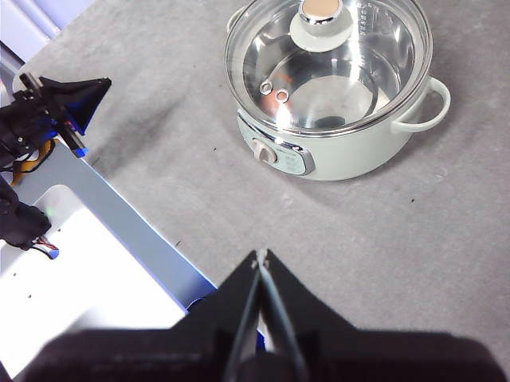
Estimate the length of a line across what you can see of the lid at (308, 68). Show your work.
True size ≈ 23.6 cm
Endpoints: (226, 68), (428, 68)
Size in the image = 428 − 226 = 202 px
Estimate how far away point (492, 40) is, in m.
0.538
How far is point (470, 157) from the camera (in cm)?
47.9
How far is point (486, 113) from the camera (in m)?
0.498
